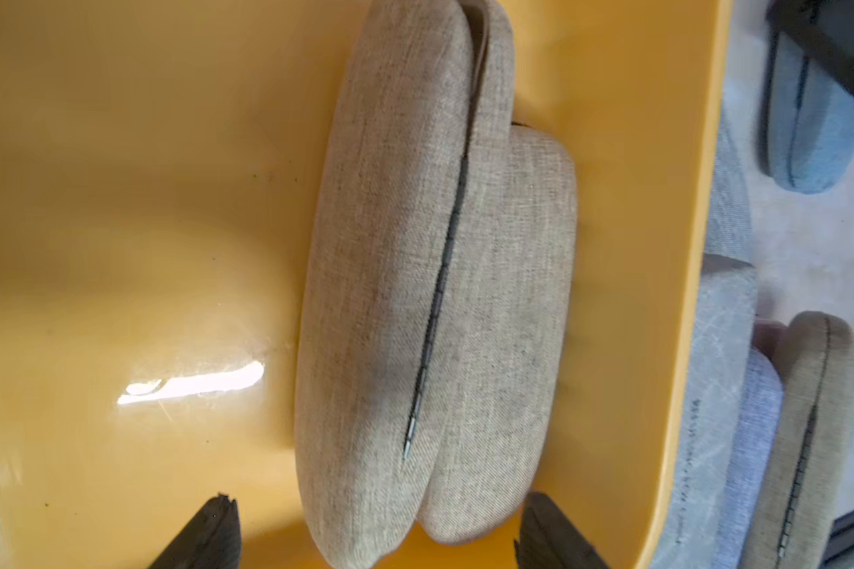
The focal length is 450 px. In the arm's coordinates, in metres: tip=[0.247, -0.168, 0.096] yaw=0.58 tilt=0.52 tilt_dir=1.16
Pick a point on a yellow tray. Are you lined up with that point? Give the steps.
Yellow tray: at (33, 78)
Going straight down, the gripper lands at: (313, 441)
Error right in the picture ~ -0.061 m
Error up in the picture ~ 0.093 m
Picture right, in the arm's axes = (cos(yaw), sin(yaw)) = (cos(0.58), sin(0.58)) = (0.836, 0.548)
Picture up, in the arm's axes = (-sin(yaw), cos(yaw)) = (-0.548, 0.836)
Move = error right * picture right + error up * picture up = -0.061 * (0.836, 0.548) + 0.093 * (-0.548, 0.836) = (-0.102, 0.044) m
New position = tip + move = (0.247, -0.168) + (-0.102, 0.044) = (0.145, -0.124) m
Length of the move = sqrt((-0.102)**2 + 0.044**2) = 0.111 m
Lined up (within 0.02 m)? 0.111 >= 0.02, so no
